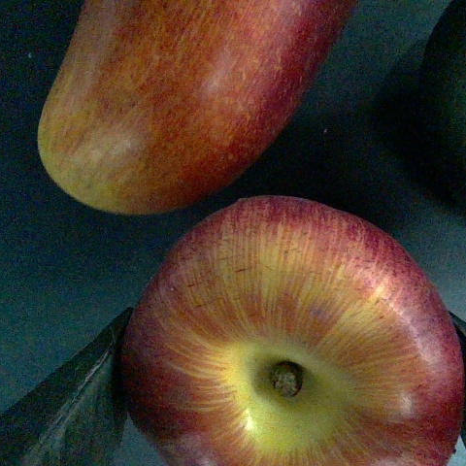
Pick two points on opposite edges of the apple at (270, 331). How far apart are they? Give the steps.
True span ≈ 6.6 cm
Edges: (126, 331), (454, 331)
Span in pixels = 454 - 126 = 328 px
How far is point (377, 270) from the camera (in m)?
0.070
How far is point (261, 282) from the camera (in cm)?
7.0
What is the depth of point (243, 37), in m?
0.079
